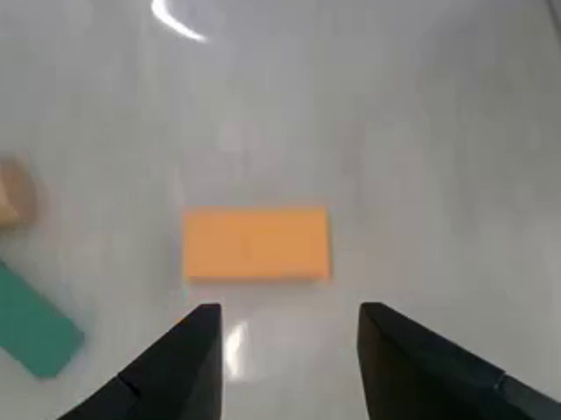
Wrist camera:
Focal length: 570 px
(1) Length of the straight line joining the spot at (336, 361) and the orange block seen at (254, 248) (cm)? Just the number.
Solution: 5.6
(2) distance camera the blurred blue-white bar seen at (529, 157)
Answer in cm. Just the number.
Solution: blurred blue-white bar not visible
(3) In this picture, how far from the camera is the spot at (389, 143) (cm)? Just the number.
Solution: 25.2
